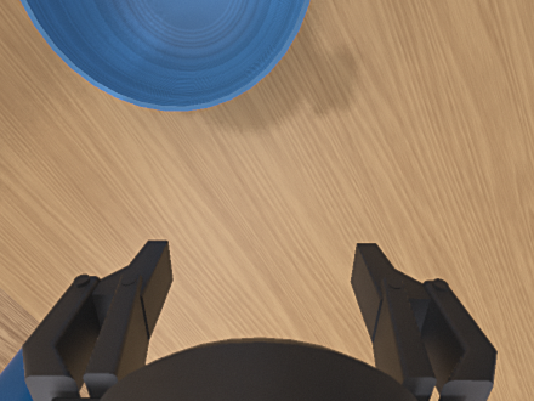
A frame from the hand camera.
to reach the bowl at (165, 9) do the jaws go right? no
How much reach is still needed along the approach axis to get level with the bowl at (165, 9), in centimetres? About 13.7 centimetres.
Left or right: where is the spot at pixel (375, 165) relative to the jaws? Hmm, right.
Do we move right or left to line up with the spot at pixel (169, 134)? Left for the spot at pixel (169, 134).
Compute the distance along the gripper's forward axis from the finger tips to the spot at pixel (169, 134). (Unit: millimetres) That'd be 138 millimetres.
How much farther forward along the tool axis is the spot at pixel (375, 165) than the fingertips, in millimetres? 140 millimetres or so.
